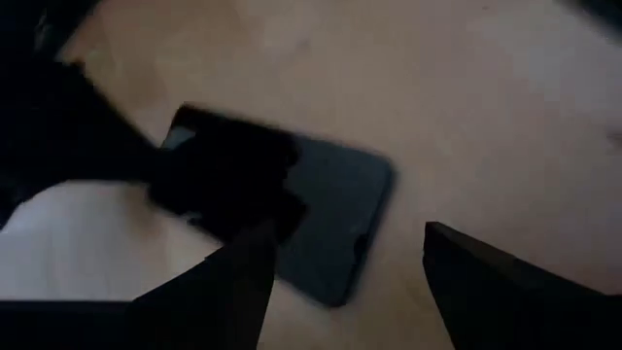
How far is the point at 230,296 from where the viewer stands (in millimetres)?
63

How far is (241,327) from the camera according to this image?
0.230 feet

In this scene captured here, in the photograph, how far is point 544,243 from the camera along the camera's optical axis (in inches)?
5.19

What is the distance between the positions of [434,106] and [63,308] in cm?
16.9

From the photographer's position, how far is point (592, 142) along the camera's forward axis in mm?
132

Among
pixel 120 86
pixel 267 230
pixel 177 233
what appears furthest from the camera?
pixel 120 86

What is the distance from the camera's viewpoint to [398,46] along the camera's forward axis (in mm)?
179

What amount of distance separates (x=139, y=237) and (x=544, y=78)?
0.882 ft

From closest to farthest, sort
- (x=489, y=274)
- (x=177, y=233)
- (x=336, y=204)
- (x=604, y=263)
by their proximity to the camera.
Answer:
(x=489, y=274)
(x=604, y=263)
(x=336, y=204)
(x=177, y=233)

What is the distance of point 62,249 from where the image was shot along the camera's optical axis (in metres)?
0.28

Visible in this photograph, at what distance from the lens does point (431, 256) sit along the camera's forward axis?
0.09 metres

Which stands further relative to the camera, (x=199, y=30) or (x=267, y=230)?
(x=199, y=30)

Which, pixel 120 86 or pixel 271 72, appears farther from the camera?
pixel 120 86

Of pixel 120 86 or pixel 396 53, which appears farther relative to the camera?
pixel 120 86

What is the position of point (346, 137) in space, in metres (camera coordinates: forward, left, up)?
(0.179, -0.019, 0.023)

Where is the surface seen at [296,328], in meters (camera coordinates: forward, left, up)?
(0.173, 0.009, -0.083)

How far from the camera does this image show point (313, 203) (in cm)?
17.5

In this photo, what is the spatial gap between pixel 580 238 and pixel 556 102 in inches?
2.39

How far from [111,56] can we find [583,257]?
39.9 centimetres

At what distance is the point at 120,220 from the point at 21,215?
185 millimetres

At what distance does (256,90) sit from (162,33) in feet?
0.45

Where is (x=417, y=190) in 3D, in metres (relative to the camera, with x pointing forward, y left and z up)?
(0.160, -0.053, -0.006)

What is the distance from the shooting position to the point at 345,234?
6.44 inches
